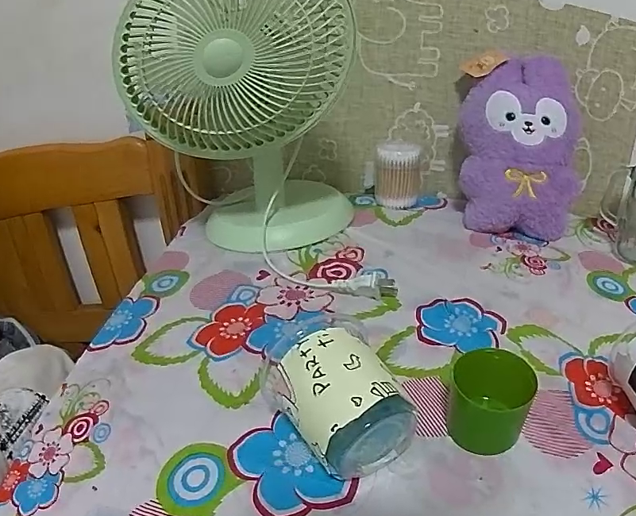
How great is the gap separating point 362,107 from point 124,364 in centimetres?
41.8

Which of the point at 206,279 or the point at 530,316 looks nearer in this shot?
the point at 530,316

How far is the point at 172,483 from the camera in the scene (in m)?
0.273

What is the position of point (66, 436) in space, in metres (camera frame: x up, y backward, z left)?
(-0.116, -0.315, 0.195)

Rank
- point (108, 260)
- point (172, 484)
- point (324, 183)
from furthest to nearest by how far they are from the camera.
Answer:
point (108, 260) > point (324, 183) > point (172, 484)

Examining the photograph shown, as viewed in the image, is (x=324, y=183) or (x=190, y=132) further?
(x=324, y=183)

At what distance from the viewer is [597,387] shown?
0.313m

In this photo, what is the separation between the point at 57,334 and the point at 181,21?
690mm

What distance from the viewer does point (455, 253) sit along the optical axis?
50.1 centimetres

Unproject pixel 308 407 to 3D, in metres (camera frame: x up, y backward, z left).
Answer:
(-0.079, -0.252, 0.006)

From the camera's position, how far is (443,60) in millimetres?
562

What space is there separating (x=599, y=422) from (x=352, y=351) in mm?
184

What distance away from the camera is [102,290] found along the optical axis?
0.788 metres

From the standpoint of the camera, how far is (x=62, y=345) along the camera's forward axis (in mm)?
856

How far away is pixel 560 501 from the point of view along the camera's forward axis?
23.2 cm

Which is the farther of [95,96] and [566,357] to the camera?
[95,96]

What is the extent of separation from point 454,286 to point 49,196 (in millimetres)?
640

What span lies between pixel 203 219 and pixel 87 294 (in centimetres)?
35.7

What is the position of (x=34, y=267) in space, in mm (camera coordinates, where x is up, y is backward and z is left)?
(20, -789, 518)

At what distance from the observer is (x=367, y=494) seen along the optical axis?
25.4cm

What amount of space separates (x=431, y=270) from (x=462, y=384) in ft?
0.651

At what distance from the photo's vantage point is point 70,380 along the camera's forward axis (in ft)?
1.215

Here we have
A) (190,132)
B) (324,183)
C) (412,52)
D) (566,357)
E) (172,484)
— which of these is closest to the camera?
(172,484)
